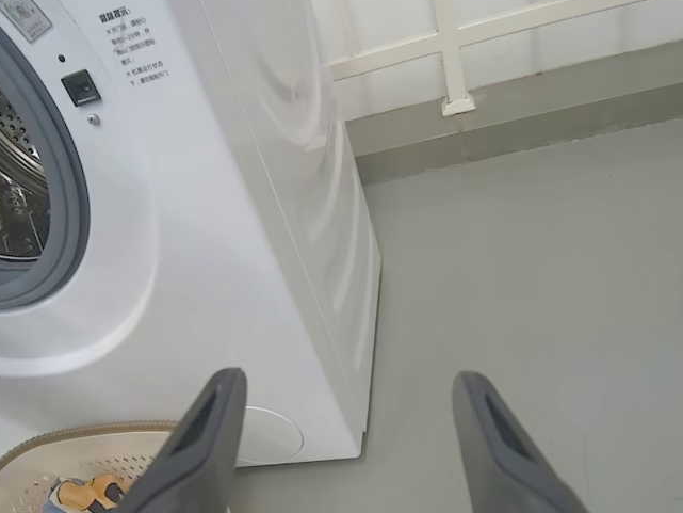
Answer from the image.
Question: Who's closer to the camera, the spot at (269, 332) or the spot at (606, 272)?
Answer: spot at (269, 332)

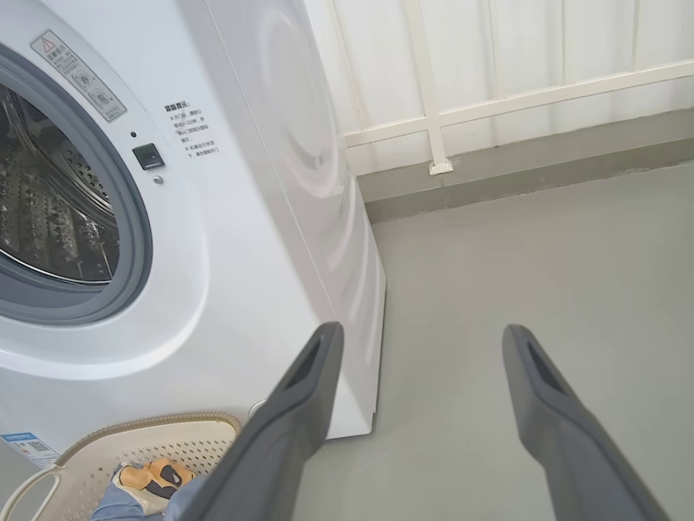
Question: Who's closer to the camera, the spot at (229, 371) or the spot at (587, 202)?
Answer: spot at (229, 371)

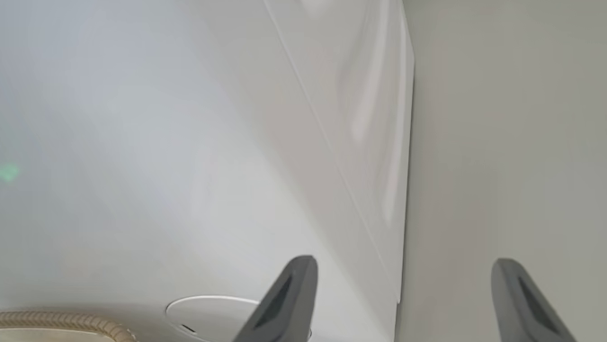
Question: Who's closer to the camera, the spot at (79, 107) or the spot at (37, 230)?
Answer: spot at (79, 107)

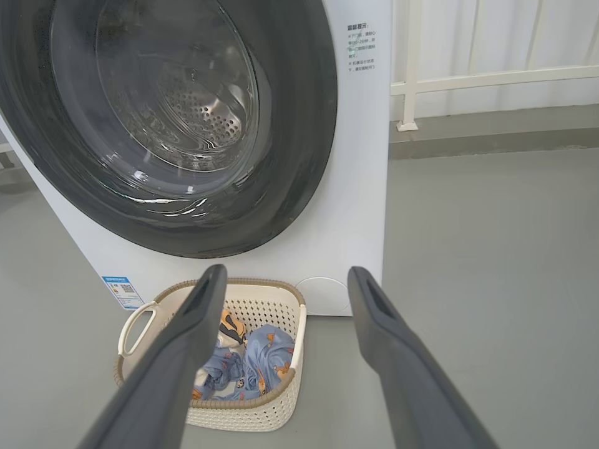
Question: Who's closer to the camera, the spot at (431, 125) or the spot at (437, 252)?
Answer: spot at (437, 252)

